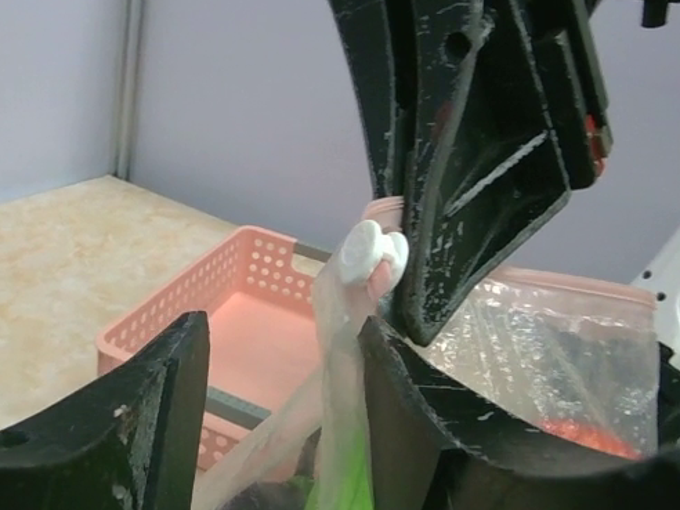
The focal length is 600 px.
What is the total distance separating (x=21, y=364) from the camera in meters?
0.498

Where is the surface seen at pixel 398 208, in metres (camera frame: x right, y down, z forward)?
(0.016, -0.013, 0.169)

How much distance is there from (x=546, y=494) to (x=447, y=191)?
0.441ft

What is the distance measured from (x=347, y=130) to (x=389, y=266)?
2.391 feet

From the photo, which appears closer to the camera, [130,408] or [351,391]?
[130,408]

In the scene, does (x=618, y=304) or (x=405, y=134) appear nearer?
(x=405, y=134)

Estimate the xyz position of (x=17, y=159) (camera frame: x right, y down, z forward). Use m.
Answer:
(-0.461, -0.136, 0.806)

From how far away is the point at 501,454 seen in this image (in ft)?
0.248

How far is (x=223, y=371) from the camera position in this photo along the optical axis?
0.559m

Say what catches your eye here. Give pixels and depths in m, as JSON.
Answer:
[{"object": "white slider", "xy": [372, 253], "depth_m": 0.129}, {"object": "zip-top bag", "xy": [538, 364], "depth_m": 0.202}]

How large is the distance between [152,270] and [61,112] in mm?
333

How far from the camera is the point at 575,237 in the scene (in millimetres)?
770

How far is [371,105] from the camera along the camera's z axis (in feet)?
0.599

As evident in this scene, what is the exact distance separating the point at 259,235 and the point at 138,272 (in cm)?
15.4

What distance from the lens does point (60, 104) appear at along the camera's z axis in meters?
0.842

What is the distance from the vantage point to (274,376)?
0.570m

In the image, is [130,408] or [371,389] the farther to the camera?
[371,389]

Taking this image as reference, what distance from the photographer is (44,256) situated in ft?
2.203
